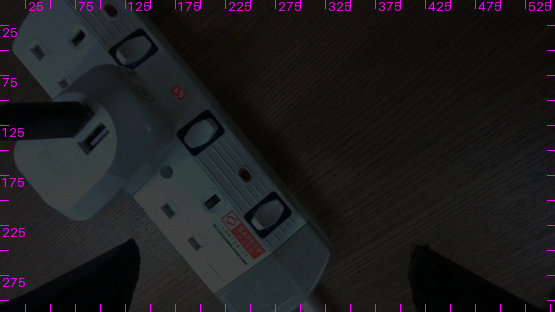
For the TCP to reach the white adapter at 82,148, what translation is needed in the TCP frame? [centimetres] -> left: 7.8 / up: 2.7 / forward: 3.1
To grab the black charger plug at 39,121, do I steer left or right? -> left
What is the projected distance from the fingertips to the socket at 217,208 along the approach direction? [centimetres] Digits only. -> 4.7
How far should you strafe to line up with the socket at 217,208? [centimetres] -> left: 3.0
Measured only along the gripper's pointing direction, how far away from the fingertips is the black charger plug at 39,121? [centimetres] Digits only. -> 1.5
